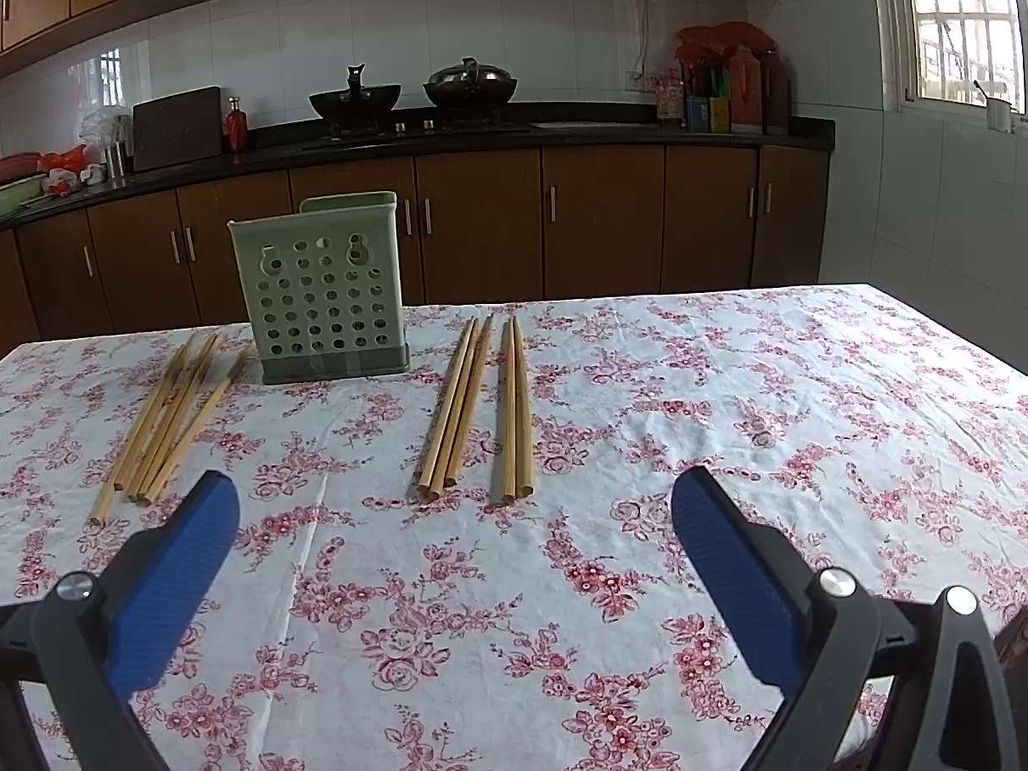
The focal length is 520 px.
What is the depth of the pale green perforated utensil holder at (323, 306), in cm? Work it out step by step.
Actual size: about 12.9 cm
Edge pixels: (244, 296), (401, 281)
Size in pixels = sqrt((401 - 244)^2 + (296 - 281)^2) = 158 px
Depth = focal length * actual size / size in pixels = 520 * 12.9 / 158 = 42.5 cm
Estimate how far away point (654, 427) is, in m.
0.342
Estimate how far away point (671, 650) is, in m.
0.184
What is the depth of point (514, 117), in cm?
197.9
